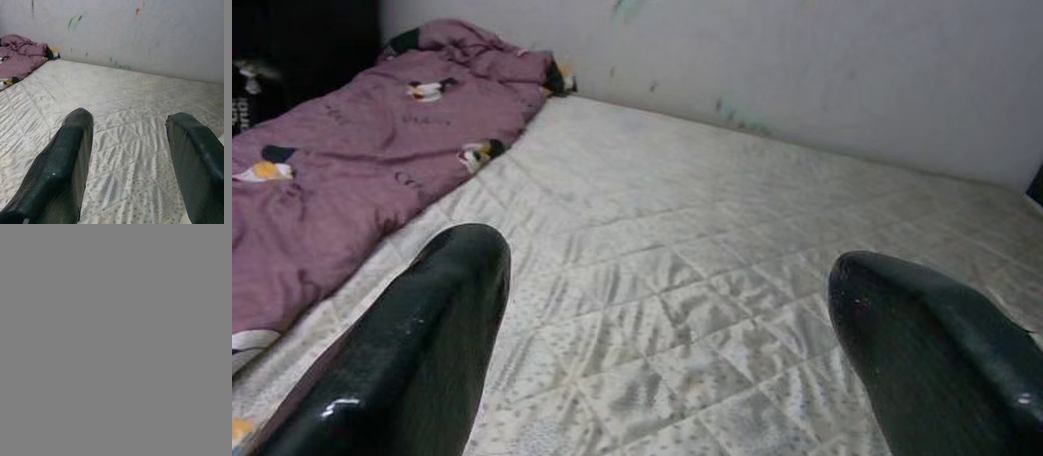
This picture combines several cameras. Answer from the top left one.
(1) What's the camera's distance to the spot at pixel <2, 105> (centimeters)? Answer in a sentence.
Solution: The spot at pixel <2, 105> lies at roughly 84.4 cm from the camera.
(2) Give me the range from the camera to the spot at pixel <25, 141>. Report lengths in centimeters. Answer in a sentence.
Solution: From where the picture was taken, the spot at pixel <25, 141> is about 67.0 cm away.
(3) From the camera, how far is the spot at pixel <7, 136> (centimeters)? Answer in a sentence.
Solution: The camera is separated from the spot at pixel <7, 136> by 68.4 cm.
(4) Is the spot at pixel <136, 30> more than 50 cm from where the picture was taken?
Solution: Yes.
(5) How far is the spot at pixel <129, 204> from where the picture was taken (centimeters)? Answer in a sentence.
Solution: Looking through the camera, the spot at pixel <129, 204> is about 50.1 cm away.
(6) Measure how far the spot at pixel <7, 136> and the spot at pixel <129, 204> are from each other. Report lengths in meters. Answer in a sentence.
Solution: The vector from the spot at pixel <7, 136> to the spot at pixel <129, 204> has a length of 0.484 m.
